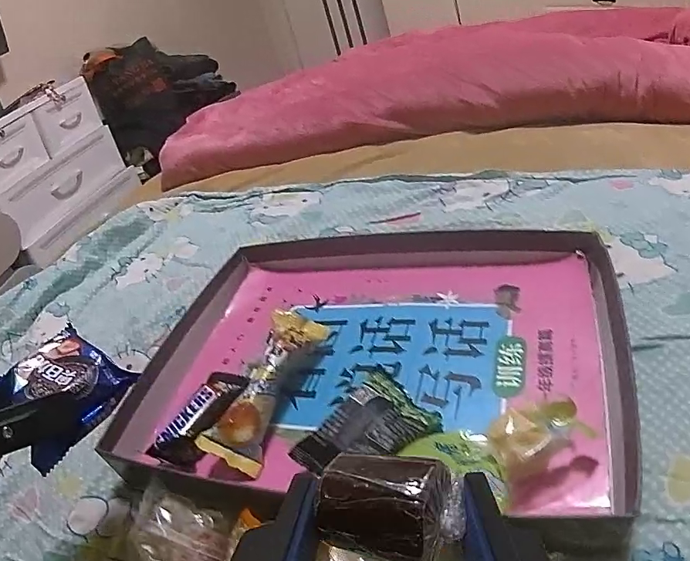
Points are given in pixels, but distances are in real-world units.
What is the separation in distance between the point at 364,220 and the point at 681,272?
300mm

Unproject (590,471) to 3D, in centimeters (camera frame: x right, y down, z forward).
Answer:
(11.8, 8.9, 19.2)

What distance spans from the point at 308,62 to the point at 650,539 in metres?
3.667

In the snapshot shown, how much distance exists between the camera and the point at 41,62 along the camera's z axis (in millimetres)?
1525

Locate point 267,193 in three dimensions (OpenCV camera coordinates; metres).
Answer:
(-0.100, -0.114, 0.601)

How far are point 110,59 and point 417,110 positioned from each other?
68.17 inches

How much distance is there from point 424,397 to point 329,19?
11.291ft

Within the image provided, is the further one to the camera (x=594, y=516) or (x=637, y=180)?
(x=637, y=180)

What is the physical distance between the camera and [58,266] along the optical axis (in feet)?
1.925

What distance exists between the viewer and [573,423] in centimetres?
19.7

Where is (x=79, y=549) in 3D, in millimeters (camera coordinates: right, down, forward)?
(-177, 160, 232)

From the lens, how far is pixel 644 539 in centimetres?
15.8

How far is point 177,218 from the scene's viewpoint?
63.7 centimetres

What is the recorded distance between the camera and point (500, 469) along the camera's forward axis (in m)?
0.187

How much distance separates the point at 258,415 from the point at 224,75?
9.588 feet

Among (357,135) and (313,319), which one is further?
(357,135)

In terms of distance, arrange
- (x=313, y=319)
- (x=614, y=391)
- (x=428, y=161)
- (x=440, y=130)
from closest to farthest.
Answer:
(x=614, y=391) < (x=313, y=319) < (x=428, y=161) < (x=440, y=130)

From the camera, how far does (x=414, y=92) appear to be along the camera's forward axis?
64.9 cm

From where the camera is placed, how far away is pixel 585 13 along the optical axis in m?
1.030

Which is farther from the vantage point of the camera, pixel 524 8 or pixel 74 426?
pixel 524 8

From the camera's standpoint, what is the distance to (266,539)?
0.283 ft

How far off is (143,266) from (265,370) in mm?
332

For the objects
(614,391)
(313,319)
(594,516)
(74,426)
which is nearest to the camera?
(594,516)
